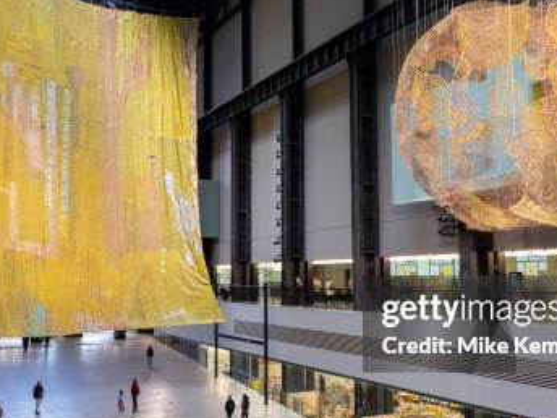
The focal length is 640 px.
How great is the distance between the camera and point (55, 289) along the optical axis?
14.8m

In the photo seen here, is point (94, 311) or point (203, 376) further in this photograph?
point (203, 376)

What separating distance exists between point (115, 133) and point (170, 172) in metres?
1.89

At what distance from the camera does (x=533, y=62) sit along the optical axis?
335 inches

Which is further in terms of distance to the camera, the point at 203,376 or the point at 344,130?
the point at 203,376

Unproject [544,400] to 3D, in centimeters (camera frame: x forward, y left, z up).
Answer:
(1377, -571, -412)

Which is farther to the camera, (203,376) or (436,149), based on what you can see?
(203,376)

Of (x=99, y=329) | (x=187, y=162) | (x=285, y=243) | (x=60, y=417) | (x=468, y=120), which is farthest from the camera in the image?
(x=285, y=243)

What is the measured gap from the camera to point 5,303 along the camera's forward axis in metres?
13.8

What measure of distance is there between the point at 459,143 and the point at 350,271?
17.7 meters

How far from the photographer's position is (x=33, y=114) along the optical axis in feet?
48.3

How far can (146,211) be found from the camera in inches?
665

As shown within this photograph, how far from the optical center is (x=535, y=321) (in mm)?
14252

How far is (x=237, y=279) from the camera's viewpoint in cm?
3424

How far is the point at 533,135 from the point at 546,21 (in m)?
1.44

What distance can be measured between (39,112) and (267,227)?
18.5 meters

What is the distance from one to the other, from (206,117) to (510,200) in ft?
96.7

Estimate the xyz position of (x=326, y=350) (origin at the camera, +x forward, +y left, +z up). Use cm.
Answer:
(2207, -164, -488)

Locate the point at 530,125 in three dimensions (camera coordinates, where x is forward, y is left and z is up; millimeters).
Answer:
(8589, -3356, 1111)

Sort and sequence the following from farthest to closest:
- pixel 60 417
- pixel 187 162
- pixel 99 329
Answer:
pixel 60 417, pixel 187 162, pixel 99 329

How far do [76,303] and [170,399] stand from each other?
40.3 ft

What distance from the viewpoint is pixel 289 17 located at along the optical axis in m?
30.4

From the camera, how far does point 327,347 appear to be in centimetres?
2198
